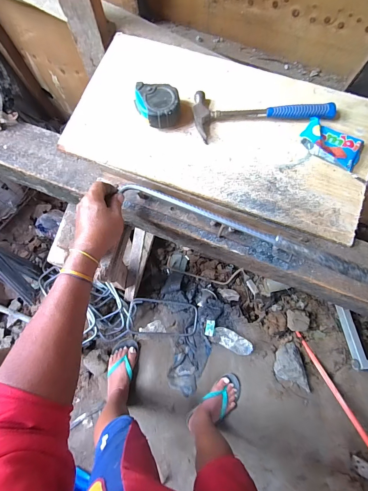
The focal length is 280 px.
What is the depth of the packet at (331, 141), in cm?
52.5
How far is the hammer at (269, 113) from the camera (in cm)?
54.3
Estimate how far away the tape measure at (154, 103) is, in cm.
54.2
